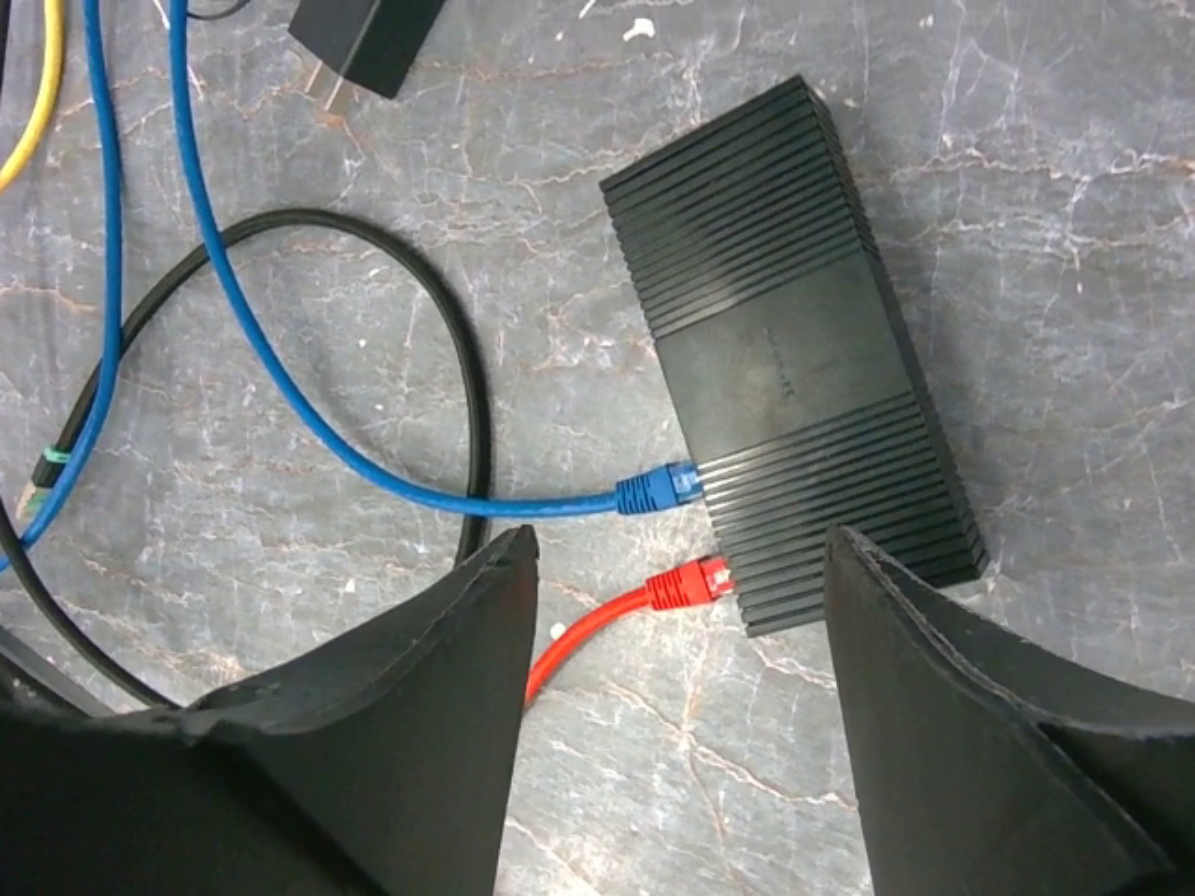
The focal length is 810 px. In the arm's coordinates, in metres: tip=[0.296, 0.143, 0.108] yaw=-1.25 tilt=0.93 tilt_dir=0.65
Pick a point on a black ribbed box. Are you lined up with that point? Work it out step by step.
Black ribbed box: at (798, 387)
Where the gripper would land if lowered straight down: (794, 508)
Offset right in the image: about 0.001 m
Offset up in the image: about 0.032 m
Image right, in the arm's axes = (cos(yaw), sin(yaw)) = (cos(-1.25), sin(-1.25)) = (0.315, -0.949)
Image up, in the arm's axes = (-sin(yaw), cos(yaw)) = (0.949, 0.315)
Move = offset right * image right + offset up * image up = 0.001 * (0.315, -0.949) + 0.032 * (0.949, 0.315) = (0.031, 0.009) m
New position = tip + move = (0.296, 0.143) + (0.031, 0.009) = (0.327, 0.152) m
Distance to move = sqrt(0.031^2 + 0.009^2) = 0.032 m
Lined up (within 0.02 m)? 0.032 >= 0.02, so no
